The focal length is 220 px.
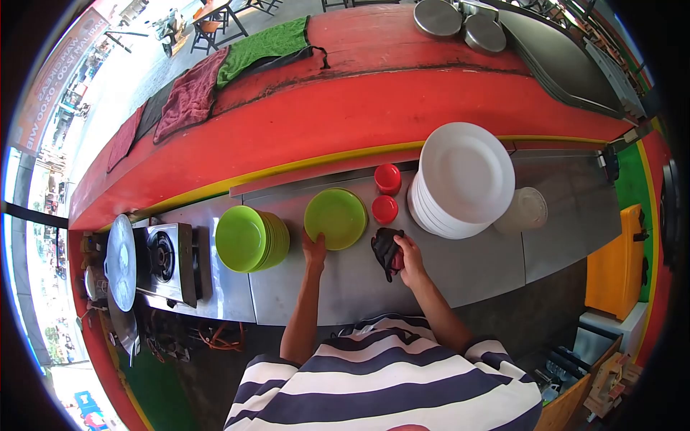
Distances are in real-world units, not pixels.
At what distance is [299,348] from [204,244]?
0.65 m

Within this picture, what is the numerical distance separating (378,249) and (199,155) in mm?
524

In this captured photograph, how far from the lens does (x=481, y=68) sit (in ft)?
0.93

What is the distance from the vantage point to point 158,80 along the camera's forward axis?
284.1 centimetres

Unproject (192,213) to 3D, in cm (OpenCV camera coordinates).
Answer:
(-67.8, -1.0, 82.4)

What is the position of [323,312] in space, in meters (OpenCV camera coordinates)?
(-0.066, 0.325, 0.696)

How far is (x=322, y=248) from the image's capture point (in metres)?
0.58

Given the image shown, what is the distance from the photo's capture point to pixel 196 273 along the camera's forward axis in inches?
30.00

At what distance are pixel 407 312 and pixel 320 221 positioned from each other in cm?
41.7

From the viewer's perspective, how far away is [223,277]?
2.426 feet

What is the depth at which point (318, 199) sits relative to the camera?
0.62 m

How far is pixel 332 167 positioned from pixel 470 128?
42.7 centimetres

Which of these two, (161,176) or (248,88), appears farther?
(161,176)

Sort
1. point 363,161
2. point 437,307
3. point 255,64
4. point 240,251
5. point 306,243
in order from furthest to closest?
point 363,161, point 306,243, point 240,251, point 437,307, point 255,64

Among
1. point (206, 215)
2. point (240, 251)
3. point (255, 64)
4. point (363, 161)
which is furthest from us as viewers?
point (206, 215)

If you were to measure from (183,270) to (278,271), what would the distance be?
427 millimetres

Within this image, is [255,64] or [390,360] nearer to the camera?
[390,360]

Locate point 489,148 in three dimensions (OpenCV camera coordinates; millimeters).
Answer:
(322, -150, 391)

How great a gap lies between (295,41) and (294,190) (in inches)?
19.55

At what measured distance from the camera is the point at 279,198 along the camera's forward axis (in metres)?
0.77

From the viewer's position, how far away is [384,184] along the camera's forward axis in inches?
23.09

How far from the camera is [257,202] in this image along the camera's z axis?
77.9 cm

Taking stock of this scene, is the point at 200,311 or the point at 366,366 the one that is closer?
the point at 366,366
